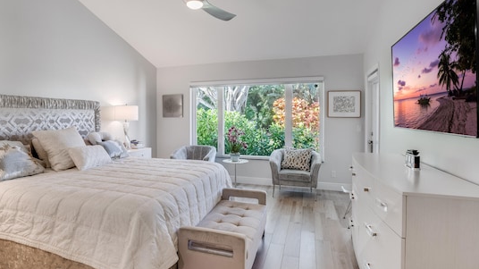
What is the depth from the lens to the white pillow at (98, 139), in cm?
384.1
